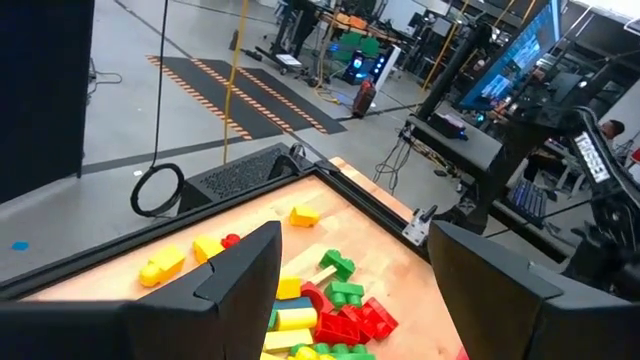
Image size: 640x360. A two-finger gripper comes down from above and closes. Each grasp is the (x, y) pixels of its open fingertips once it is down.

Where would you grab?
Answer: [[144, 257], [177, 284]]

